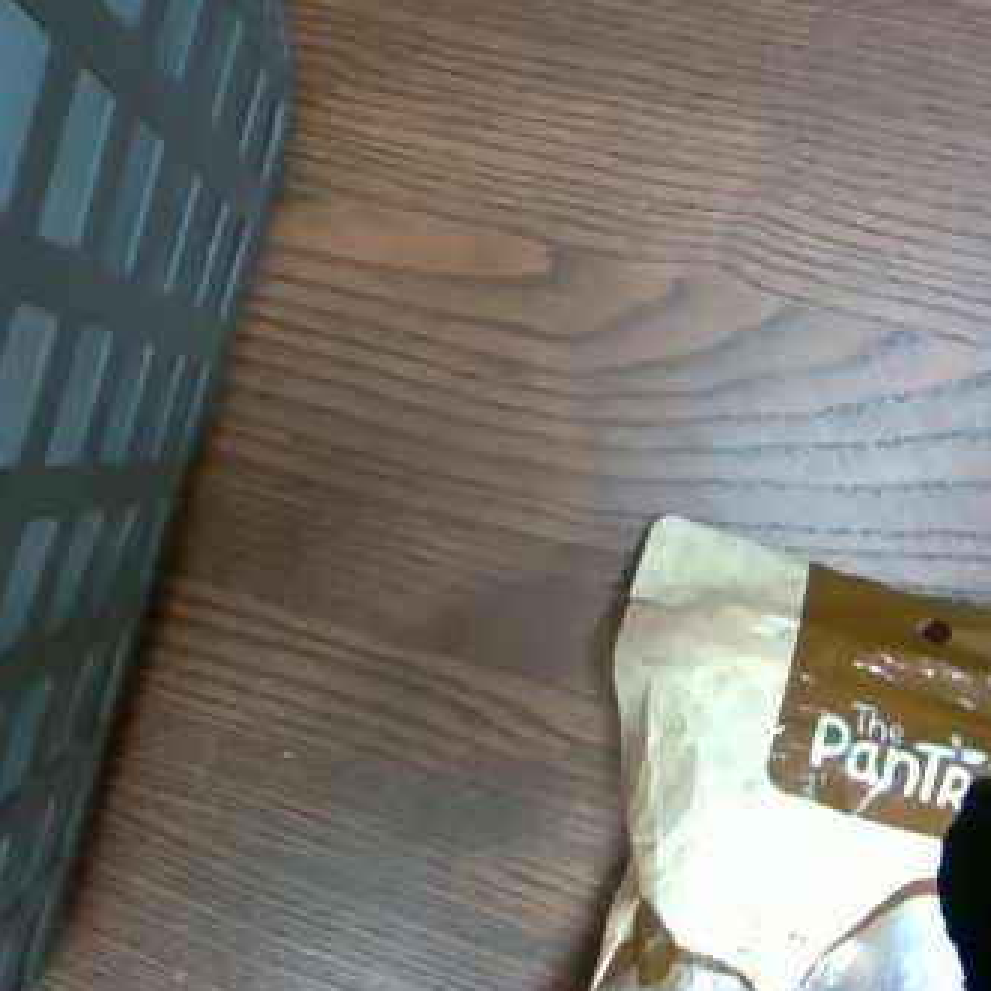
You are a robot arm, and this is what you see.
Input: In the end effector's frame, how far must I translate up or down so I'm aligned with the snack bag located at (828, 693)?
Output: 3.1 in down
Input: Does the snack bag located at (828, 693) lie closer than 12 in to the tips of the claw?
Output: yep
